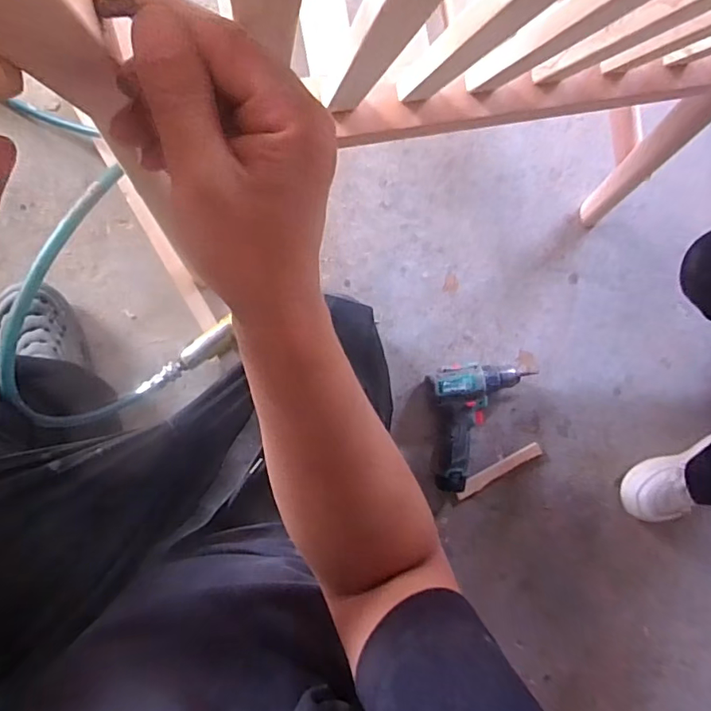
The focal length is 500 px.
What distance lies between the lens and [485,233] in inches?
33.75

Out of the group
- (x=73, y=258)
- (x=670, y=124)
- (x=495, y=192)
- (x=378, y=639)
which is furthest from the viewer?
(x=495, y=192)

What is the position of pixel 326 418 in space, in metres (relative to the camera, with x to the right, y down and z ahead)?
(-0.016, 0.035, 0.276)

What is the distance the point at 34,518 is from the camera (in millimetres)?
396

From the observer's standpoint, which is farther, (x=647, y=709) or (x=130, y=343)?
(x=647, y=709)

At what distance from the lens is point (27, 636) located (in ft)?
1.277

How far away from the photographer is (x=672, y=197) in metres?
0.911

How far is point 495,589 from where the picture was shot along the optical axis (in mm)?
872

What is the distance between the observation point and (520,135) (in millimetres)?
863

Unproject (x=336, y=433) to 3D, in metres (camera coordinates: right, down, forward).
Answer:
(-0.011, 0.045, 0.284)

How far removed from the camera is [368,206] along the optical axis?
2.697 ft

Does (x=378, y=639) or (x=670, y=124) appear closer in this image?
(x=378, y=639)

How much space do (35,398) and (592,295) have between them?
883mm

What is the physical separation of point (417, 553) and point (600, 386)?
28.10 inches

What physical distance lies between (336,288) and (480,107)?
40.8cm

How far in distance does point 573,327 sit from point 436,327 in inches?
9.72

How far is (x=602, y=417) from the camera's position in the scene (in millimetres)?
925

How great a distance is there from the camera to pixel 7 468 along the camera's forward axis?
380mm

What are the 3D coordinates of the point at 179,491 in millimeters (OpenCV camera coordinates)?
(-173, 133, 490)

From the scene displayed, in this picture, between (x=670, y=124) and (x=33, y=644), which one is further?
(x=670, y=124)

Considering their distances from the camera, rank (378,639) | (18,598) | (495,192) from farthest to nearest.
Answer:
(495,192), (18,598), (378,639)

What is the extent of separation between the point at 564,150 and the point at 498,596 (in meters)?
0.790

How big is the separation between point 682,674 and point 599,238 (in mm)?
805
